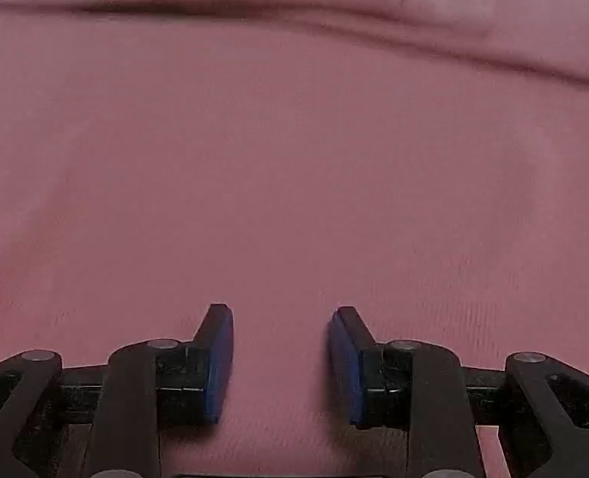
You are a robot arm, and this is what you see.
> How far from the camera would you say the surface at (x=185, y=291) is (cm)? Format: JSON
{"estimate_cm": 17.3}
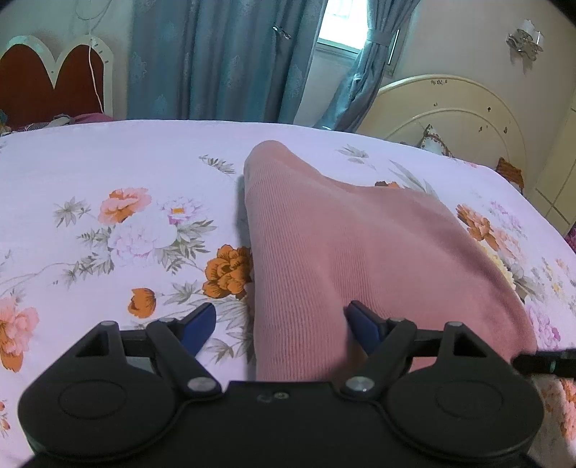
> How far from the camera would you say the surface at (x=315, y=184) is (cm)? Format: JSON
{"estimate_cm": 22.7}
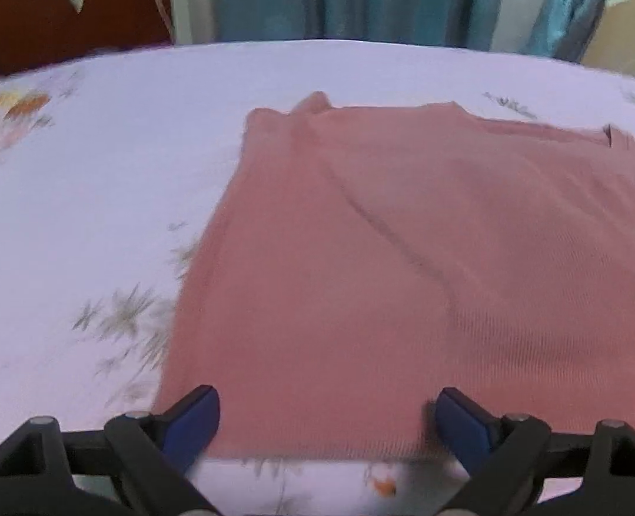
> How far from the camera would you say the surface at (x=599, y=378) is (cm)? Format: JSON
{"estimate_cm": 16.1}
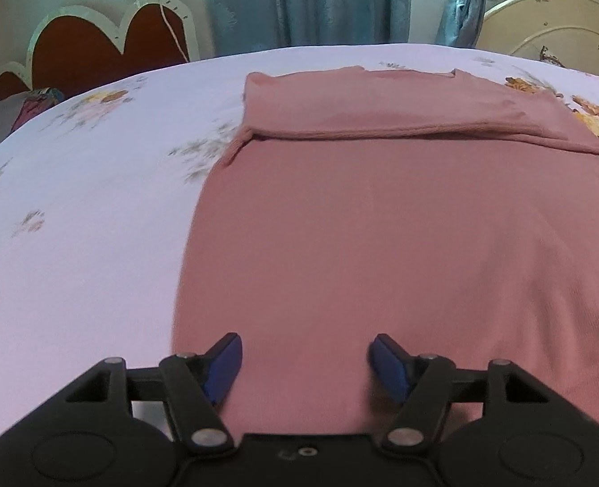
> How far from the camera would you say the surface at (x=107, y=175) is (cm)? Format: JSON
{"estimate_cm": 30.3}
